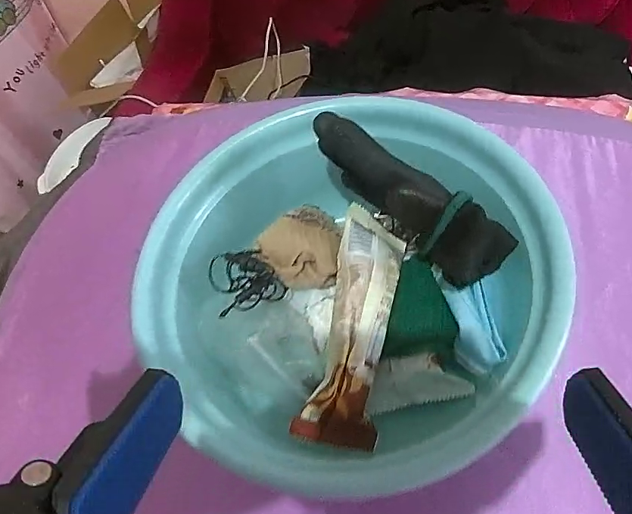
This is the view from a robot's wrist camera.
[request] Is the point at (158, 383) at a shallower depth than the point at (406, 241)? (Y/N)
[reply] Y
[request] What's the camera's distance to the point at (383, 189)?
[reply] 28.1cm
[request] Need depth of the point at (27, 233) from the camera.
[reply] 45.6cm
